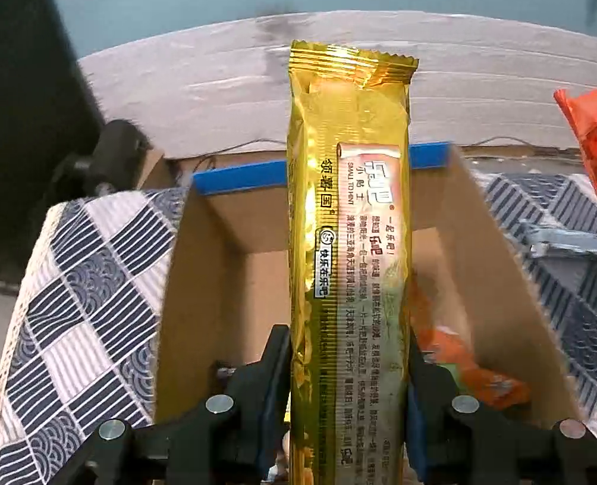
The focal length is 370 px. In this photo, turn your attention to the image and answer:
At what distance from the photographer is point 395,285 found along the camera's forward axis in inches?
3.40

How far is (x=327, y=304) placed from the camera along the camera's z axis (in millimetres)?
87

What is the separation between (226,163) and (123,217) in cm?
62.8

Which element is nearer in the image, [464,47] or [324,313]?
[324,313]

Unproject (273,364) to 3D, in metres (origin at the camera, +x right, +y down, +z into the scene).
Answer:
(-0.007, 0.032, 0.091)

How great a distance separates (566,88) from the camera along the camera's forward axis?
27.60 inches

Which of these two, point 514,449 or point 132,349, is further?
point 132,349

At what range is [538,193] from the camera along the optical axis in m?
0.35

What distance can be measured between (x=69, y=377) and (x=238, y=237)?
0.788ft

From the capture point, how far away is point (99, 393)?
0.30m

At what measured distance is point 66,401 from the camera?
29.4 cm

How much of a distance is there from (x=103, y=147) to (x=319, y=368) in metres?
0.93

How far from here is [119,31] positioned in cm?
68.9

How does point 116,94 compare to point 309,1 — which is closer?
point 309,1

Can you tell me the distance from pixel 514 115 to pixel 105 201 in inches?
37.22

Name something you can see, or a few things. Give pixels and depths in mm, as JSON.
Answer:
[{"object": "open cardboard box", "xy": [199, 291], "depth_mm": 282}, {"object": "blue-and-white checked cloth", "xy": [67, 315], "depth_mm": 353}, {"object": "long gold snack pack", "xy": [351, 256], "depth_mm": 89}]

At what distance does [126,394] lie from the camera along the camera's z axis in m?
0.30

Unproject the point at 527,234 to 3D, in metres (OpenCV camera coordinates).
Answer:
(0.223, -0.008, 0.307)
